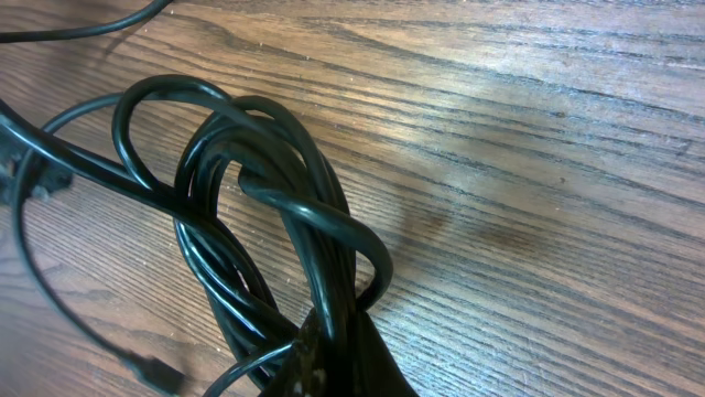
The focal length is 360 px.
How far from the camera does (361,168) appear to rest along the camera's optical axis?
0.141 m

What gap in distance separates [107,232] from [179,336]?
2.95 inches

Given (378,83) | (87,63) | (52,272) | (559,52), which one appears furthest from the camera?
(52,272)

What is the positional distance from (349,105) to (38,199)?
22.4 centimetres

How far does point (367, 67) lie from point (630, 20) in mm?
82

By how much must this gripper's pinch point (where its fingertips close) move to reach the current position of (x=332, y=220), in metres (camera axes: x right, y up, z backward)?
(-0.004, 0.030, 0.014)

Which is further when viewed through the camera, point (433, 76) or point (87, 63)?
point (87, 63)

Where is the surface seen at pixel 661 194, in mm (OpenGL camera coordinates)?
(93, 1, -105)

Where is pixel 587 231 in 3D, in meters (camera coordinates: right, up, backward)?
(0.076, -0.011, -0.113)

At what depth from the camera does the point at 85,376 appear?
0.230 m

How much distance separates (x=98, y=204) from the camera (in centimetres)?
20.7

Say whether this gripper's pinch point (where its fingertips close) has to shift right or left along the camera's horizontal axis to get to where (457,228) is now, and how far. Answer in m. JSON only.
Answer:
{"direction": "right", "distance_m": 0.039}

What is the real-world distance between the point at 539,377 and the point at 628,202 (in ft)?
0.218

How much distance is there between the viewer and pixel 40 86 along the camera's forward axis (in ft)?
0.708

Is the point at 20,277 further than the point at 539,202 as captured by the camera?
Yes

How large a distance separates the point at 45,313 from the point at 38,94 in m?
0.145

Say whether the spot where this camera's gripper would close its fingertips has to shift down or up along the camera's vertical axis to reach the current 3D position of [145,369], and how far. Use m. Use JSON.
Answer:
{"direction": "down", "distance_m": 0.066}

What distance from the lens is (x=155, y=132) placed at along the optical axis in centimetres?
18.2

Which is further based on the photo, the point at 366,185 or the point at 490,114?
the point at 366,185

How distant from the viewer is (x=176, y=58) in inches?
6.75

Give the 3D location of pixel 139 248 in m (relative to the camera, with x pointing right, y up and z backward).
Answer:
(-0.117, -0.029, -0.197)

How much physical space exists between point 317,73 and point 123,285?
16.7 centimetres

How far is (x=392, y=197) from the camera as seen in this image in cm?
13.7

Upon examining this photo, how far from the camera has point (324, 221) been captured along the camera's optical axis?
3.17 inches

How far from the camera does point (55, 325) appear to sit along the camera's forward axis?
0.237 m

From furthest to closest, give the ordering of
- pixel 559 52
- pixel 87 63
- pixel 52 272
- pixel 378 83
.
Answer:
pixel 52 272 → pixel 87 63 → pixel 378 83 → pixel 559 52

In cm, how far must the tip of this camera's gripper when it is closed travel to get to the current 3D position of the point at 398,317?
5.3
